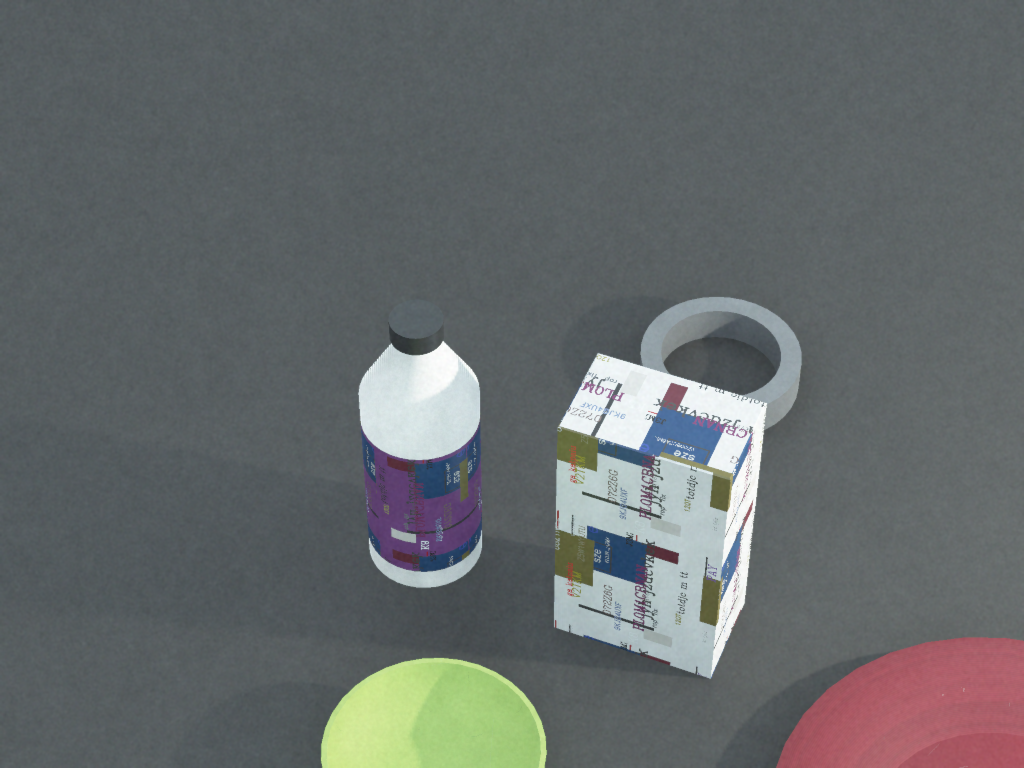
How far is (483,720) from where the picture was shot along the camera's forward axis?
1338 mm

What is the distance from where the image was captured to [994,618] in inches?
55.12

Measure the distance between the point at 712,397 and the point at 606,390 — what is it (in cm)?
5.7

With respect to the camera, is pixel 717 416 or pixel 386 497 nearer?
pixel 717 416

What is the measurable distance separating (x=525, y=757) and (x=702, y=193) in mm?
494

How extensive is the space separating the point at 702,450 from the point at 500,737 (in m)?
0.207

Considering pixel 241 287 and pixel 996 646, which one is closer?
pixel 996 646

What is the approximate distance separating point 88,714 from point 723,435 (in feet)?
1.301

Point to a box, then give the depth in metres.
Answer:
(655, 513), 1.286 metres

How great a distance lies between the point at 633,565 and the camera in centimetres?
132.5

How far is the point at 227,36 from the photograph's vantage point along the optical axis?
5.813 ft

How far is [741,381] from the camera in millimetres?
1531

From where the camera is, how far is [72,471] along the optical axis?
4.853 feet

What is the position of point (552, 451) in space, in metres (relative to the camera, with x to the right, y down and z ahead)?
(0.025, 0.042, 1.490)

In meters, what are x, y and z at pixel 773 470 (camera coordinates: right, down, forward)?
(0.162, 0.053, 1.479)

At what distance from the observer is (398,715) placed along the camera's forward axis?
134.1cm

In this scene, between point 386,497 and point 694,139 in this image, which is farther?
point 694,139

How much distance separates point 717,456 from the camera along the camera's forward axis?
125.4 centimetres
